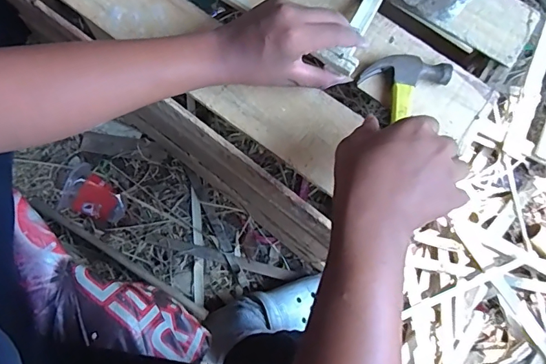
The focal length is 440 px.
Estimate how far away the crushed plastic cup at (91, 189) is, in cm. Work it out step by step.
Edge pixels: (61, 190), (125, 210)
True size ≈ 11.8 cm
Size in the image = √((125 − 61)² + (210 − 190)²) = 67 px
Depth = focal length × true size / size in the image = 440 × 11.8 / 67 = 77.5 cm
